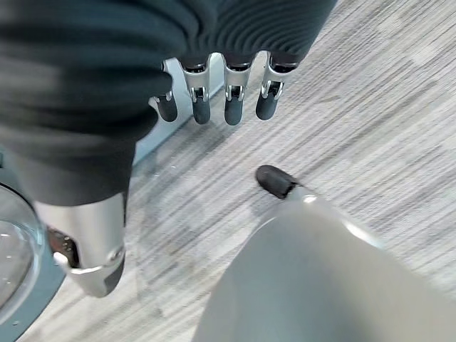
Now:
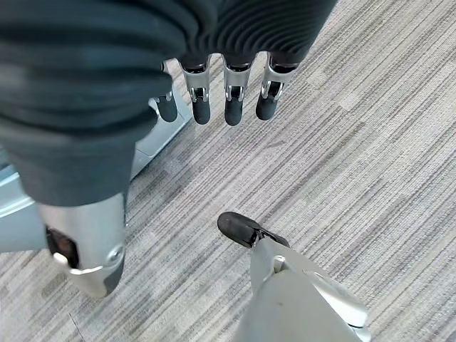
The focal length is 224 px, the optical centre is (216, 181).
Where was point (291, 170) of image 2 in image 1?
[340, 128]
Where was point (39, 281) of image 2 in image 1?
hidden
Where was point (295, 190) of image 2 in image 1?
[341, 150]
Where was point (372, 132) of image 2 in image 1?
[442, 94]
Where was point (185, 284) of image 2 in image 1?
[220, 223]
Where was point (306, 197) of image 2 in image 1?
[352, 157]
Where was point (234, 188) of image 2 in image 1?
[276, 143]
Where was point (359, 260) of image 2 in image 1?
[393, 224]
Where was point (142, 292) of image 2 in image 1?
[183, 224]
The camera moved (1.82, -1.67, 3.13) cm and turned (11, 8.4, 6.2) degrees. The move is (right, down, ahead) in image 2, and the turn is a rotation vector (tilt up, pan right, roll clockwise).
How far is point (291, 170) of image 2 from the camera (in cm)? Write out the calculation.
Match in image 1: (340, 128)
Lens distortion: small
Corrected for the turn = (340, 128) rotated by (-11, -8.4, -6.2) degrees = (294, 164)
Parallax in y = 164 − 170 = -6 px, too small to triangulate
Depth by eye ≈ 56.7 cm
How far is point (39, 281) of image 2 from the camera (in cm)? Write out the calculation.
Match in image 1: hidden, so can't triangulate
Depth by eye ≈ 64.1 cm
